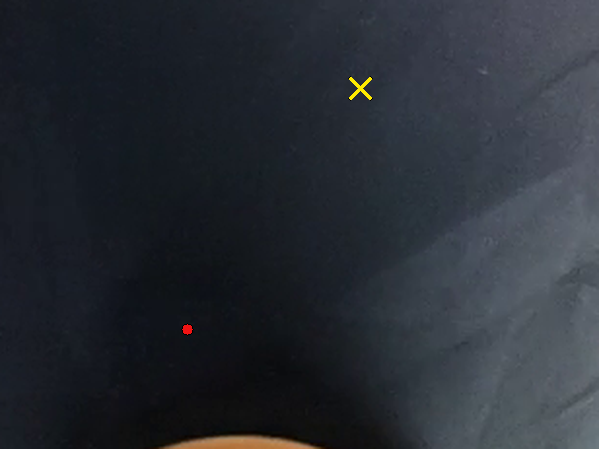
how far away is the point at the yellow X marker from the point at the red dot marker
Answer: 3.6 centimetres or so.
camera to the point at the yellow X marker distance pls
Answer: I'd say 7.3 centimetres.
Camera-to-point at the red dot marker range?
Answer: 8.1 centimetres.
